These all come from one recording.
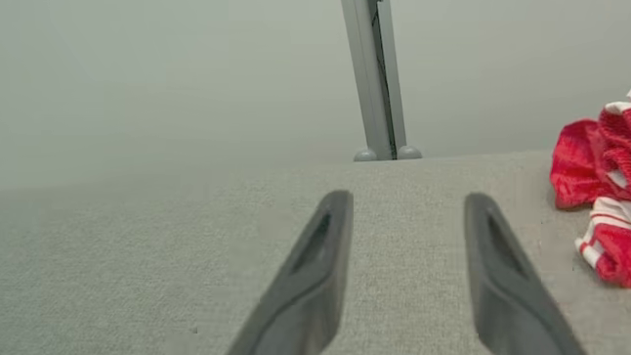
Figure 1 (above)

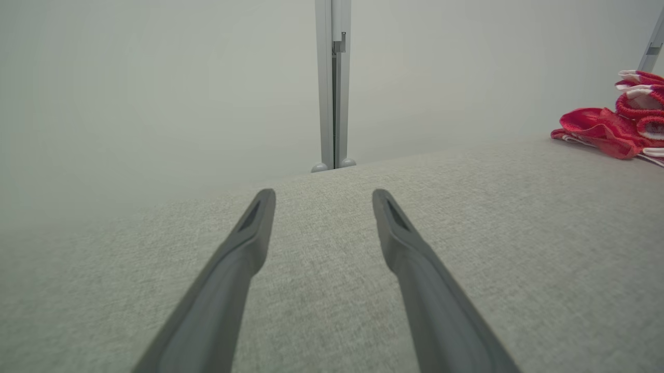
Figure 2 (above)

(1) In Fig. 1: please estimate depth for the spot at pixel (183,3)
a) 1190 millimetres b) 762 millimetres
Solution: b
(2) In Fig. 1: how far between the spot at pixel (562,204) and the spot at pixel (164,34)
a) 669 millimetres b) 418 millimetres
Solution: a
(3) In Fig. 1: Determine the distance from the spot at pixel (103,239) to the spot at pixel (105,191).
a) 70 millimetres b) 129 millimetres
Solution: b
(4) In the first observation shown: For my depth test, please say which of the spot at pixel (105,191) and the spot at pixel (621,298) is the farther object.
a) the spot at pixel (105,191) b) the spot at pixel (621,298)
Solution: a
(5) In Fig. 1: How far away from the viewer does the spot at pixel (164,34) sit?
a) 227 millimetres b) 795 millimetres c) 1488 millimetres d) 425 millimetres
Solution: b
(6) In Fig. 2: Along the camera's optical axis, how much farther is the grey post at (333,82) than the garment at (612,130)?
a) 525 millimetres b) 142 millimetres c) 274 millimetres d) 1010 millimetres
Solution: c
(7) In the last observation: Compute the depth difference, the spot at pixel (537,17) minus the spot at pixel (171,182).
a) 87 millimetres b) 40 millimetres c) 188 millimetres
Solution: a
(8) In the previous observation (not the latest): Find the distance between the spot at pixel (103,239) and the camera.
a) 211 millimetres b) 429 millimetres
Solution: b
